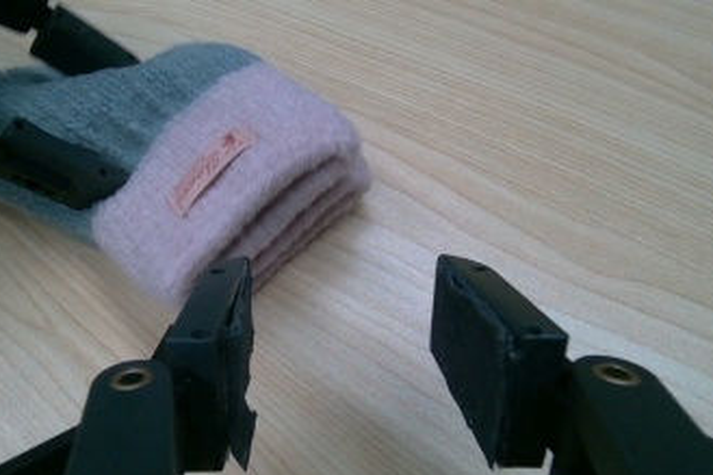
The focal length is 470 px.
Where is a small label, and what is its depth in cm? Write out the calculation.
Position in the image: (237, 139)
Endpoints: (172, 207), (246, 131)
Size in pixels = √((246 - 172)² + (207 - 131)²) = 106 px
True size ≈ 3.2 cm
Distance = focal length × true size / size in pixels = 470 × 3.2 / 106 = 14.2 cm
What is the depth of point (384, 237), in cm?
16.9
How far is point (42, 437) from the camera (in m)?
0.143
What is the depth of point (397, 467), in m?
0.133
